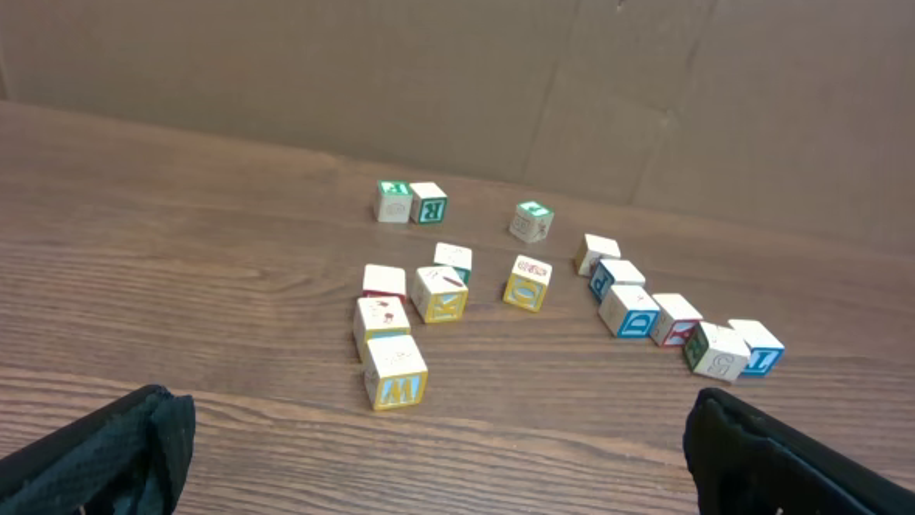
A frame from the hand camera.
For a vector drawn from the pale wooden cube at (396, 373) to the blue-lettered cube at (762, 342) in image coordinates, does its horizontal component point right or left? Right.
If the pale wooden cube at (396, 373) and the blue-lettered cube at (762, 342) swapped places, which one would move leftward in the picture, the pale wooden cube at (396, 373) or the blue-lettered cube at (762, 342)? The blue-lettered cube.
